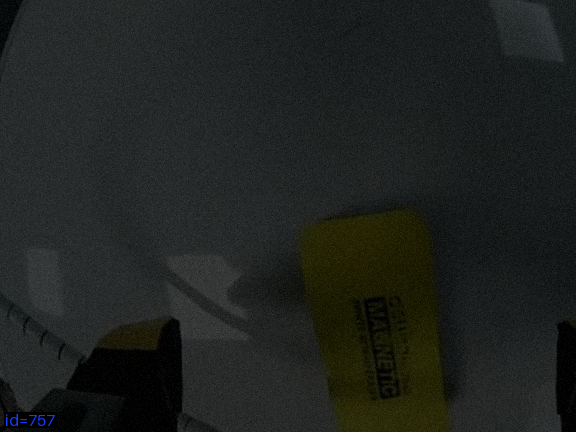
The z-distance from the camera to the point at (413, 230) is 0.120 meters.
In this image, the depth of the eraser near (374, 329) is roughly 0.122 meters.
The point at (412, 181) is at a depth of 0.144 meters.
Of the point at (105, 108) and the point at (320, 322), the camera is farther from the point at (105, 108).
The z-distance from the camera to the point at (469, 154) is 0.138 meters.
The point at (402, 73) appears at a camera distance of 0.145 meters.
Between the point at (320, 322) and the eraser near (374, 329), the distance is 0.021 meters.
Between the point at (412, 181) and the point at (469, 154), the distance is 0.032 meters.
